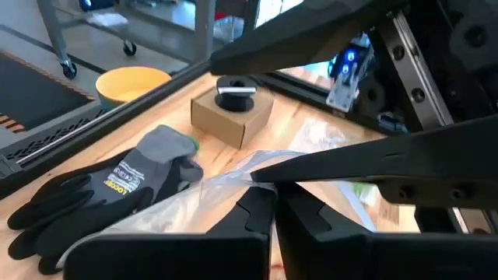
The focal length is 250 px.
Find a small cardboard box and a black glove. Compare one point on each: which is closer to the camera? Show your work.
Small cardboard box: pixel (232, 127), depth ≈ 40.2 cm
Black glove: pixel (96, 194), depth ≈ 29.3 cm
Comparison: 29.3 < 40.2
Answer: black glove
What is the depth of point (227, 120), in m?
0.398
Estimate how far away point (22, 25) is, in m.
2.388
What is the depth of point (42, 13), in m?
1.603
